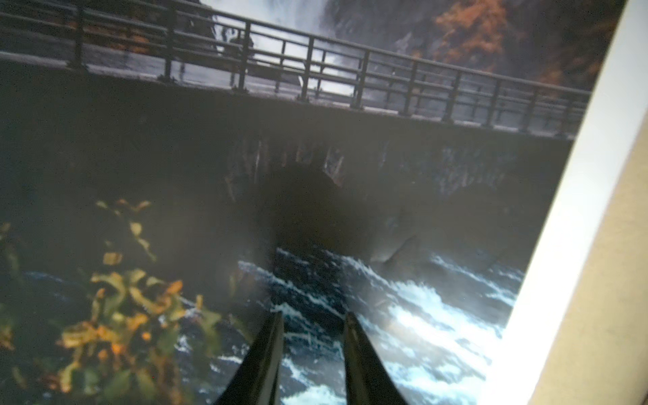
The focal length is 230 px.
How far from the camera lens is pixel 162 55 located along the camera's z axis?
0.090m

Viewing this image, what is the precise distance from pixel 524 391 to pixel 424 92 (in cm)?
13.8

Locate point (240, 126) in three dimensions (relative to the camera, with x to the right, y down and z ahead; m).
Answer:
(-0.029, -0.027, 0.092)

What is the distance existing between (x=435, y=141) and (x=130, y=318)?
151 mm

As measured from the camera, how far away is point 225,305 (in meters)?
0.101

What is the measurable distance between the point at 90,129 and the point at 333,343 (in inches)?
5.28

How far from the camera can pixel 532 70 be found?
0.090 metres

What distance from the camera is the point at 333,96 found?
0.091 m

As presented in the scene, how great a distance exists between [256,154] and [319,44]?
4.8 centimetres

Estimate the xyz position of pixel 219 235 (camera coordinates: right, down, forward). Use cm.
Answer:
(-4.0, 1.6, 9.7)

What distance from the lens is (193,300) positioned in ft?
0.330

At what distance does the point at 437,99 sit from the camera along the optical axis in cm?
9.1

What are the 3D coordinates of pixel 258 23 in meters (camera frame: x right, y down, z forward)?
(-0.021, -0.063, 0.088)

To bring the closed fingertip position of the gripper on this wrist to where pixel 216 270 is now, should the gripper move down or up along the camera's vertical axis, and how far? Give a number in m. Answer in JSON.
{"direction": "up", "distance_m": 0.020}

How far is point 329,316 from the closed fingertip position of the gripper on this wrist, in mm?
11

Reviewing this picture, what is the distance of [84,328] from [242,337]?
0.072 meters

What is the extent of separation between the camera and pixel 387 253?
0.098m

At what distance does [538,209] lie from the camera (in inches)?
3.78

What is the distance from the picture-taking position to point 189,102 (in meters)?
0.092

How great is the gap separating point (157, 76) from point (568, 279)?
194 mm

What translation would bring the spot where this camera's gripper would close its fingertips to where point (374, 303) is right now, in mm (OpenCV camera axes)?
(28, -7, 6)

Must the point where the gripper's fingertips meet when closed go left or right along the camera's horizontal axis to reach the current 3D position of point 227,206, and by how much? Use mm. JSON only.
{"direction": "left", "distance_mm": 35}
